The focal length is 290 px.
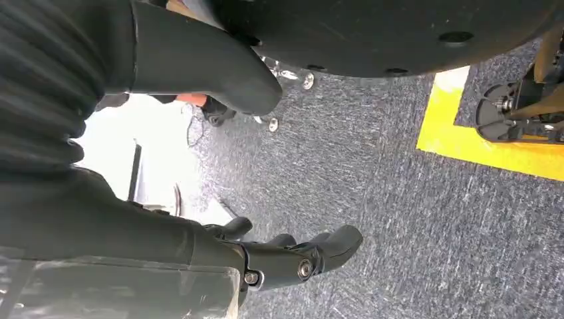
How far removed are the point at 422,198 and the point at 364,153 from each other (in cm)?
16.8

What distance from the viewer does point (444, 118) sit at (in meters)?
0.526

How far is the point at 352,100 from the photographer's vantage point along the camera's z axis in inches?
28.12

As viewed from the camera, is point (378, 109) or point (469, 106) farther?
point (378, 109)

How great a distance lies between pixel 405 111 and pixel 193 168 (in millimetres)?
1241

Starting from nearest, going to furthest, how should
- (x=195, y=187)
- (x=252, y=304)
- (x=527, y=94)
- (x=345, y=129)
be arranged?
1. (x=527, y=94)
2. (x=345, y=129)
3. (x=252, y=304)
4. (x=195, y=187)

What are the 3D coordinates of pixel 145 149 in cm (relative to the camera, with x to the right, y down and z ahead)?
(-118.8, -10.8, 248.7)

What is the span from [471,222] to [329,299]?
0.401 metres

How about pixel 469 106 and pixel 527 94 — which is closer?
pixel 527 94

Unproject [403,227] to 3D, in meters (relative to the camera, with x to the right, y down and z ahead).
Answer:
(0.244, 0.133, 0.578)

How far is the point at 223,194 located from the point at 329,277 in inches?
26.66

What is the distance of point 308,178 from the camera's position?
2.703ft

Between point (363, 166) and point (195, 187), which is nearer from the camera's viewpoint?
point (363, 166)

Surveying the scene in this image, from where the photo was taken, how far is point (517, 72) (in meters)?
0.440

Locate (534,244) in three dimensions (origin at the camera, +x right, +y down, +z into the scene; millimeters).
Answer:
(365, 121, 413)

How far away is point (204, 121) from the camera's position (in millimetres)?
1502

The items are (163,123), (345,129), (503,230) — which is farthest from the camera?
(163,123)

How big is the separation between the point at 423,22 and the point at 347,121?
0.665 metres

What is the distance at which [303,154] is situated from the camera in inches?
33.47

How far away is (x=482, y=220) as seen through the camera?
0.466 m

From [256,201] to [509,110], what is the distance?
801mm

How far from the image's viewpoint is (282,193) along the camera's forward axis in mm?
916

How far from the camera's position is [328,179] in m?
0.758
